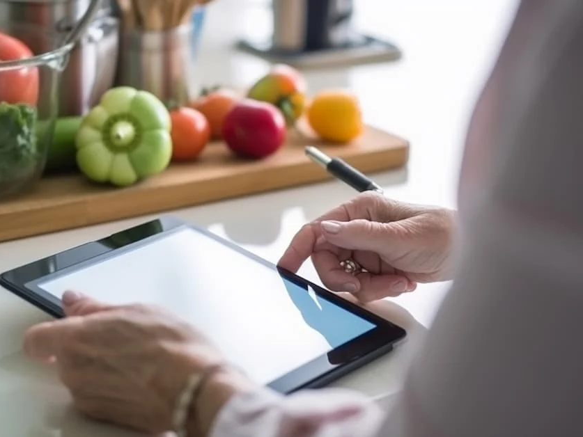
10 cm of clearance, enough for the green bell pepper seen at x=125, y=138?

yes

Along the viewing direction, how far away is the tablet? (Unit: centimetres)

The camera's distance to the tablet comes out to 106.1 cm.

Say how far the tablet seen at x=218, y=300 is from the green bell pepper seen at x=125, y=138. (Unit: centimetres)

The tablet seen at x=218, y=300 and the green bell pepper seen at x=125, y=138 sit about 21.9 cm from each other.

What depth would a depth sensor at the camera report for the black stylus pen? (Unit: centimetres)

Relative to the camera, the black stylus pen sits at a depth of 119.5 cm.

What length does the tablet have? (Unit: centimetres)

Taking its longest dimension, the tablet measures about 26.3 cm.

